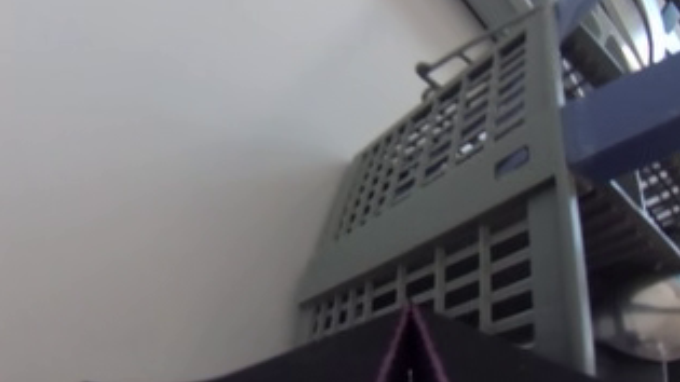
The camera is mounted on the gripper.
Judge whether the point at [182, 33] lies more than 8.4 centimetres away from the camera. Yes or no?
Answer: Yes.
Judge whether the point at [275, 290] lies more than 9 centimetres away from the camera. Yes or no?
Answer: Yes.
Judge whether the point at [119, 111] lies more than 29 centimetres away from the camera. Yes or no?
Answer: No.
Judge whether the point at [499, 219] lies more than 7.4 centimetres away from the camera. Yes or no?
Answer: Yes.
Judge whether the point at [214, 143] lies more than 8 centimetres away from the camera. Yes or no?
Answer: Yes.
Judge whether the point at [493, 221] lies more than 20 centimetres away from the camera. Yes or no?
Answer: No.
